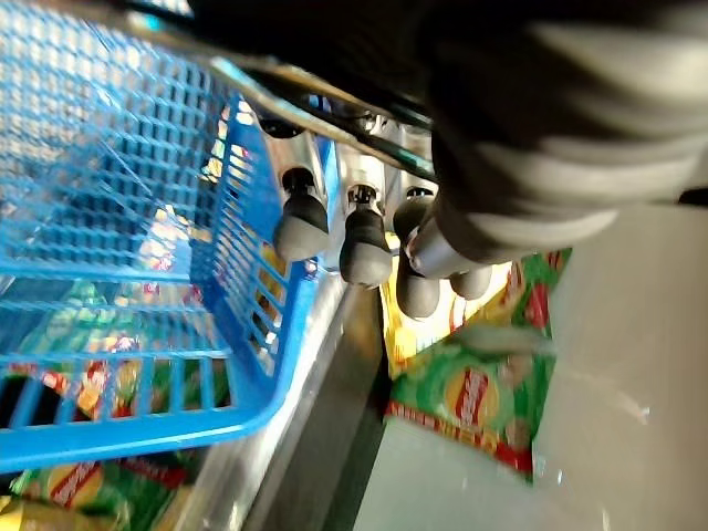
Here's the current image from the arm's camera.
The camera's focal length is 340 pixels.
> What is the distance between the surface at (x=362, y=66) and the surface at (x=235, y=313), measured point to point? Report lengths in centimetres. Reply in plain English.
The actual distance between the surface at (x=362, y=66) and the surface at (x=235, y=313) is close to 29.2 centimeters.
> what's the real distance the surface at (x=35, y=299) to the surface at (x=430, y=294)
Report lengths in centimetres. Reply in plain English.
Taking depth into account, the surface at (x=35, y=299) and the surface at (x=430, y=294) are 34.5 centimeters apart.
> At what distance from the camera does the surface at (x=362, y=66) appear? Report lengths in centimetres. Reply in plain English.
In this image, the depth of the surface at (x=362, y=66) is roughly 7.2 centimeters.
> Any idea how far the surface at (x=332, y=127) is from the surface at (x=331, y=101)? Report lengths in centimetres. Reply in plain English.
A straight line from the surface at (x=332, y=127) to the surface at (x=331, y=101) would be 0.6 centimeters long.
> Of the two, the surface at (x=235, y=313) and the surface at (x=331, y=101), which is closest to the camera? Reply in plain English.
When the surface at (x=235, y=313) and the surface at (x=331, y=101) are compared by distance to the camera, the closer is the surface at (x=331, y=101).
> Who's closer to the camera, the surface at (x=35, y=299) or the surface at (x=406, y=290)? Reply in plain English.
Of the two, the surface at (x=35, y=299) and the surface at (x=406, y=290), the one nearest the camera is the surface at (x=406, y=290).
